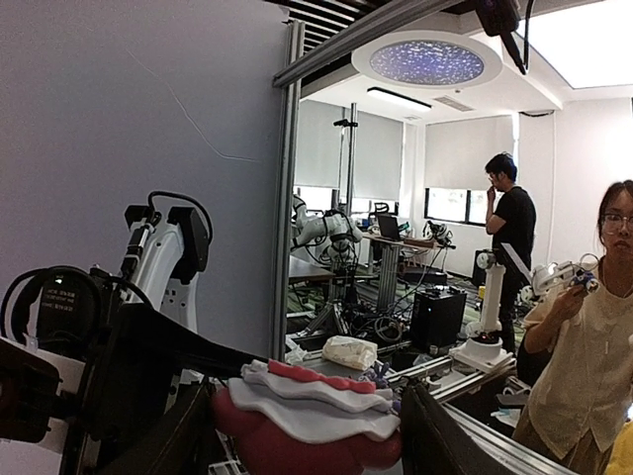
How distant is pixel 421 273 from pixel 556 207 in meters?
2.223

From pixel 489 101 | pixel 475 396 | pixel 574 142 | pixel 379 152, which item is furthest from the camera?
pixel 379 152

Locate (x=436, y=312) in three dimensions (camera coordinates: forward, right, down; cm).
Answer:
(264.4, 108.7, 67.1)

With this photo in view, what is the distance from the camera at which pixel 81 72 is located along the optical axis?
1.741 feet

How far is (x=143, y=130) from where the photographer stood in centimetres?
61.9

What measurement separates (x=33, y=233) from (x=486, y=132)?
5584 mm

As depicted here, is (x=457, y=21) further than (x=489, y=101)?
No

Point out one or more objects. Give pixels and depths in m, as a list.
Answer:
- figurine (309,416): 0.074 m

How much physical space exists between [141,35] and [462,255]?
537.0 cm

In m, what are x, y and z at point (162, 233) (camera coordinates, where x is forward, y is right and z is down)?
(0.360, -0.164, 0.001)

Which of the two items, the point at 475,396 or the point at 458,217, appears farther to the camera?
the point at 458,217

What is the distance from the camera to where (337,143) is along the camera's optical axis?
4424 mm

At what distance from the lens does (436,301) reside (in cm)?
263.6

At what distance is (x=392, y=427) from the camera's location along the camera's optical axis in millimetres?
74

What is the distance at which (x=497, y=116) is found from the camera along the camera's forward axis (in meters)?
4.472

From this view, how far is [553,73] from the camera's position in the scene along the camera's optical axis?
287.3 cm

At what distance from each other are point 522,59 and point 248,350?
806mm

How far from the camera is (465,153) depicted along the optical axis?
500.9cm
